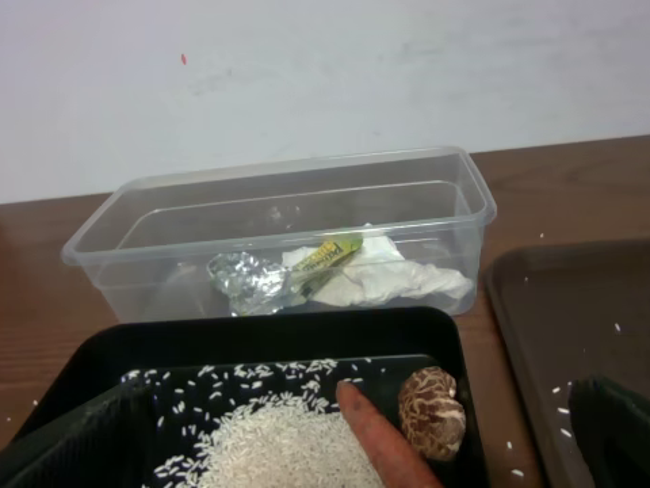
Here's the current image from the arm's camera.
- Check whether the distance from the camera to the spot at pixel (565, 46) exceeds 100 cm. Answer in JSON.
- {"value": false}
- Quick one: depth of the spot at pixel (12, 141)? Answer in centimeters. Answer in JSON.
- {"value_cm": 63.5}
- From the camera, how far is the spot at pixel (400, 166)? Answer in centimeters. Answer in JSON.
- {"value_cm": 40.6}
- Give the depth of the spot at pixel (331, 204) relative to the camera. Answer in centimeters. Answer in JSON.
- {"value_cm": 43.1}
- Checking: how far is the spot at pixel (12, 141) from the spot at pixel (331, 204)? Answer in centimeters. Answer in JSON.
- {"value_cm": 48.7}
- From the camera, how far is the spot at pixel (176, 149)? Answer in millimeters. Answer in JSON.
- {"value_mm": 628}
